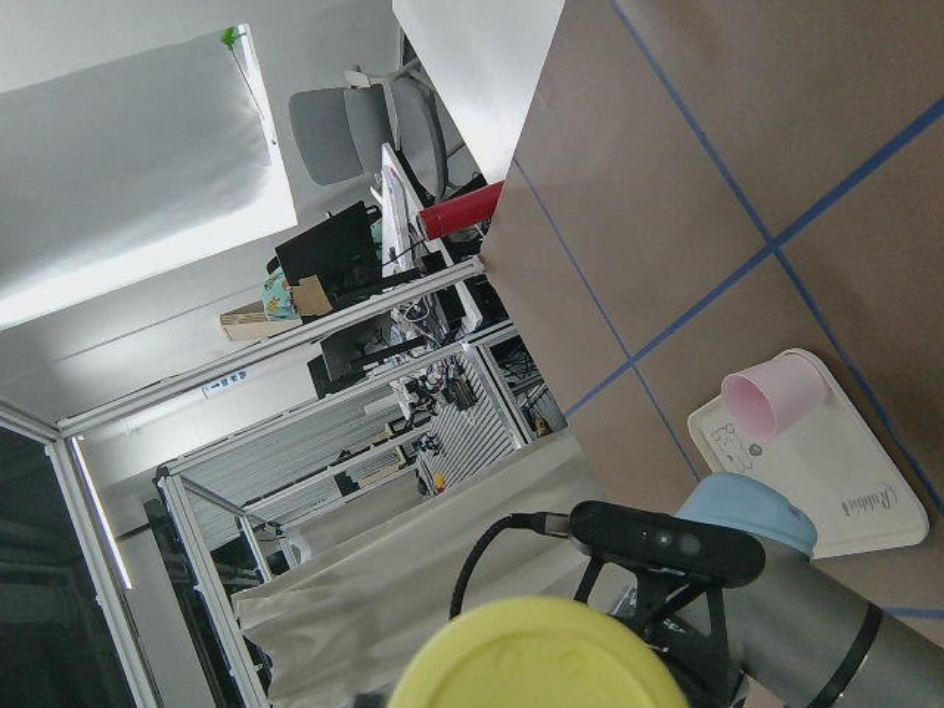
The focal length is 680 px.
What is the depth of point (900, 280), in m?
0.57
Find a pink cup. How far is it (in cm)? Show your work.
Pixel: (772, 394)
Opposite edges: (731, 416), (819, 372)
Apparent size = √((819 − 731)² + (416 − 372)²) = 98 px
True size ≈ 9.8 cm
Distance = focal length × true size ÷ apparent size = 680 × 9.8 ÷ 98 = 68.0 cm
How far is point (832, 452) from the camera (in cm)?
73.4
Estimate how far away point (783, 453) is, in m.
0.81
